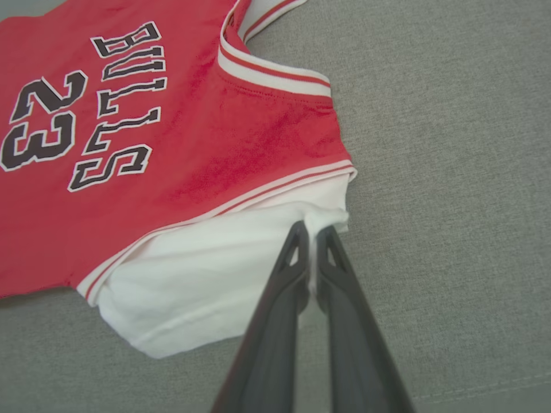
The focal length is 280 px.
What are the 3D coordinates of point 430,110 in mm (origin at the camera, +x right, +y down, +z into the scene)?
(104, -64, 179)

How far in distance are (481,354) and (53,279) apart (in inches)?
10.61

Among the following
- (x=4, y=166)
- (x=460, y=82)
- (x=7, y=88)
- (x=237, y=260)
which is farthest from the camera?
(x=7, y=88)

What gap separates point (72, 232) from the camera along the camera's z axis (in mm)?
210

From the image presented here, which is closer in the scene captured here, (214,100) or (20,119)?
(214,100)

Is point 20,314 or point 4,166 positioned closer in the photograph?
point 20,314

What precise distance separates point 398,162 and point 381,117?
3.4 centimetres

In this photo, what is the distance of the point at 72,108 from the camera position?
0.24 meters

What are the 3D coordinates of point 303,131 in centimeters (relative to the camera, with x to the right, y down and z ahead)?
(1.9, -5.0, 18.6)

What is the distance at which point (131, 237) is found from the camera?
0.622ft

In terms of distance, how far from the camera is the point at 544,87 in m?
0.17

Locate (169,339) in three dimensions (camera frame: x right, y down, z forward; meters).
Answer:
(-0.050, 0.063, 0.138)

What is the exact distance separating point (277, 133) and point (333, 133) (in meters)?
0.04

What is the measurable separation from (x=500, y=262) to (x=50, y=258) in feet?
0.96

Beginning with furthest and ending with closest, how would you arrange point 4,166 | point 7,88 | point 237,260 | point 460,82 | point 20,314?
1. point 7,88
2. point 4,166
3. point 20,314
4. point 460,82
5. point 237,260

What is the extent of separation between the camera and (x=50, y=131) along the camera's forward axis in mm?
242

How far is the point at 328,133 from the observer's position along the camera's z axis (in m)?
0.18

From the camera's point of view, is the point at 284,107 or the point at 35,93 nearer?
the point at 284,107

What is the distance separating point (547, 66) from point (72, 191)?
352mm

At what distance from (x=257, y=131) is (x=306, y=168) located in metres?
0.04

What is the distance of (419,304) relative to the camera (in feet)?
0.50

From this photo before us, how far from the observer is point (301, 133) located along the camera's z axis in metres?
0.19

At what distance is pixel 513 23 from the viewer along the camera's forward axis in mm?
188
